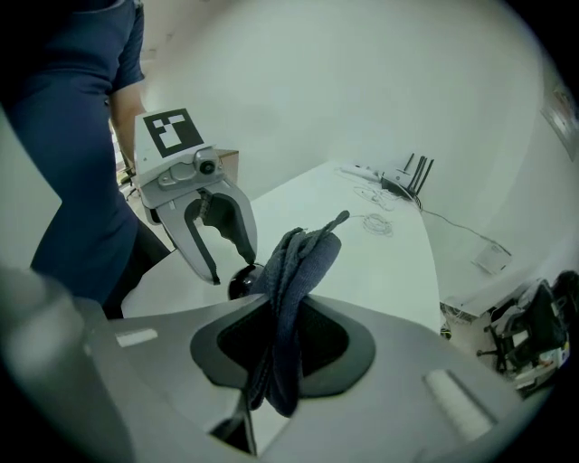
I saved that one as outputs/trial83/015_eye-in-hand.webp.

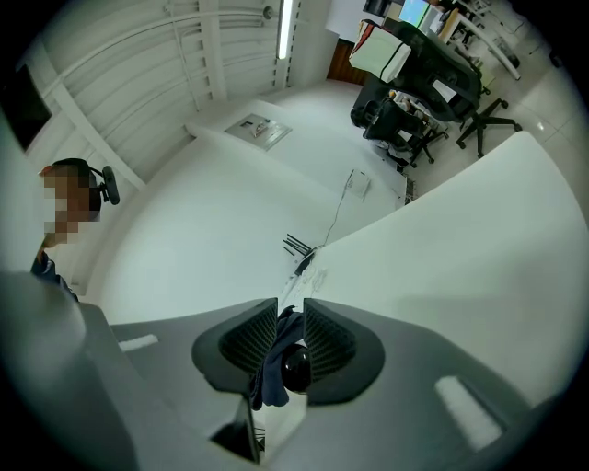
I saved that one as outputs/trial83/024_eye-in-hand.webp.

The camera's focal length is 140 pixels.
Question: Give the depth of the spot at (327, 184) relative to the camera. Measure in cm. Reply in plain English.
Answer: About 113.2 centimeters.

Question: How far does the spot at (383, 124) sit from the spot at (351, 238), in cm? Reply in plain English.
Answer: It comes to 139.8 centimeters.

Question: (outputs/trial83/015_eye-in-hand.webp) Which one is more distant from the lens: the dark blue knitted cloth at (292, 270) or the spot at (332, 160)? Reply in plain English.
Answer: The spot at (332, 160) is further.

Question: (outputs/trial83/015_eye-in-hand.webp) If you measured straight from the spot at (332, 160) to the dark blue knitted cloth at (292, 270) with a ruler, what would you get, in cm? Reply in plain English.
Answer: Estimated: 97.5 centimeters.

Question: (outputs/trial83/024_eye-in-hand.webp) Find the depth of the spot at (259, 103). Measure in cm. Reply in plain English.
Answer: 143.3 centimeters from the camera.

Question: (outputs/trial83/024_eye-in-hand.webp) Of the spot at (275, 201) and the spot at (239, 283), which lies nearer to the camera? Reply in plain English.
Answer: The spot at (239, 283) is in front.

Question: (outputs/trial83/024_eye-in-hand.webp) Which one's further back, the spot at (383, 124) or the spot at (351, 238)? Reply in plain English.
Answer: The spot at (383, 124) is deeper.

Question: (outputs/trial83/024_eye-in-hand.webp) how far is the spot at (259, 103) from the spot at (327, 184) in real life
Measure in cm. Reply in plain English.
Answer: Around 150.9 centimeters.

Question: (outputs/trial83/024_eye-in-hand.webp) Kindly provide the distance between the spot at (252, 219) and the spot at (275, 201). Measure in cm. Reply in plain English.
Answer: Straight line: 26.3 centimeters.

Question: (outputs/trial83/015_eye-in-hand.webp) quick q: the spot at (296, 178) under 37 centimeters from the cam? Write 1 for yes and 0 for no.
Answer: 0

